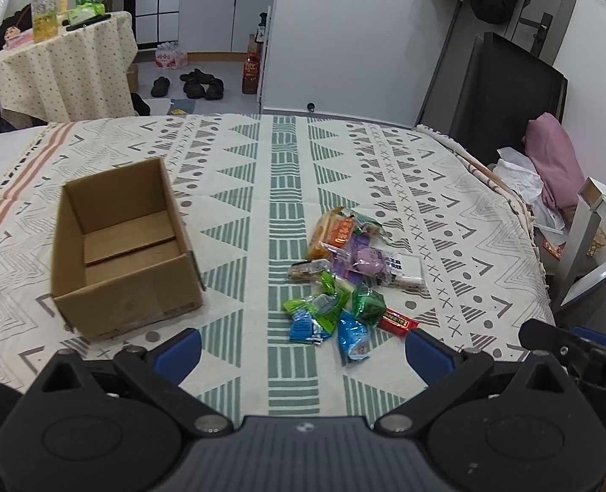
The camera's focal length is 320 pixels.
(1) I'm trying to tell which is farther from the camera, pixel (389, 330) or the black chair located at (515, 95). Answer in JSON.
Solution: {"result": "black chair located at (515, 95)"}
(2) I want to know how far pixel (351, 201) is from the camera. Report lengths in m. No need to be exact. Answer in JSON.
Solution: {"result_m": 0.53}
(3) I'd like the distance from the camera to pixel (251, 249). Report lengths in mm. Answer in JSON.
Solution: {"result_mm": 426}
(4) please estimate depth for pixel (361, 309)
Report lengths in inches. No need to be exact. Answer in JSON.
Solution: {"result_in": 13}
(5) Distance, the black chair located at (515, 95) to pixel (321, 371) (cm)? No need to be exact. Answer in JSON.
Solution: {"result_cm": 86}
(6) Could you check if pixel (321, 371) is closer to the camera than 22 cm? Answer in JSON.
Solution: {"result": false}
